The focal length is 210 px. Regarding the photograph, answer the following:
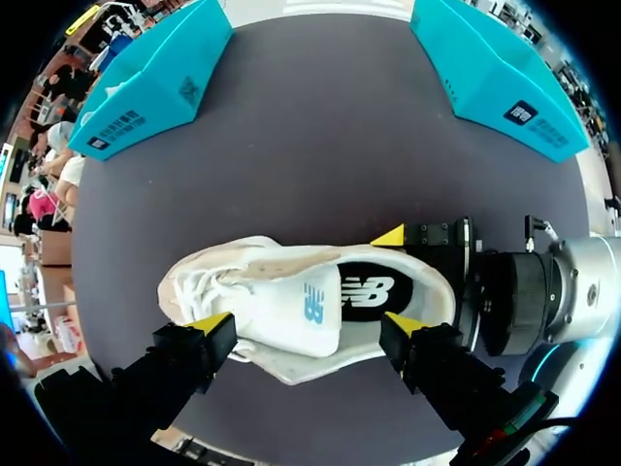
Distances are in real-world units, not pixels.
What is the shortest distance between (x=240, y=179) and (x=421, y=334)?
0.244 meters

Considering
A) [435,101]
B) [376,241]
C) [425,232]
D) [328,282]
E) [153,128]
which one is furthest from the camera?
[153,128]

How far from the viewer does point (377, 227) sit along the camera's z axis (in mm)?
217

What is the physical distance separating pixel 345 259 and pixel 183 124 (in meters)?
0.336

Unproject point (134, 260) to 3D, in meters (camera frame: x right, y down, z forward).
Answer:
(-0.301, 0.040, 0.258)

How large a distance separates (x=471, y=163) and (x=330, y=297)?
26.6cm

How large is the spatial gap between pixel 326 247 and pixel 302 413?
25.0cm

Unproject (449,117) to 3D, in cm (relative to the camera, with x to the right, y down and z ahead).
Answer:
(20.8, -17.7, 21.1)

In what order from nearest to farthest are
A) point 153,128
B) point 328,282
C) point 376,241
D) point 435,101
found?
point 328,282
point 376,241
point 435,101
point 153,128

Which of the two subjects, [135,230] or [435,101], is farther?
[135,230]

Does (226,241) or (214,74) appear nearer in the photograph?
(226,241)

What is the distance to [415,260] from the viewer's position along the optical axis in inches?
5.03

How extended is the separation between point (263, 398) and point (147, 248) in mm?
287

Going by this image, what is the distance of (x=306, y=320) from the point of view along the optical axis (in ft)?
0.418

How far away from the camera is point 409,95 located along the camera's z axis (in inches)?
8.65

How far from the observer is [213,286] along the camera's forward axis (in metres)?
0.144

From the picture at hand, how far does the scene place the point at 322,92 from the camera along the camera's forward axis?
0.768 feet

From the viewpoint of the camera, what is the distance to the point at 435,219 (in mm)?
209

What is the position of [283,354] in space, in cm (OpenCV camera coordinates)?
(-1.8, 8.4, 12.9)

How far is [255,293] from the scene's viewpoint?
0.147m

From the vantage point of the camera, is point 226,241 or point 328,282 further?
point 226,241

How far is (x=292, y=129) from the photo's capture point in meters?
0.235

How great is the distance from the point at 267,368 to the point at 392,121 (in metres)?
0.292
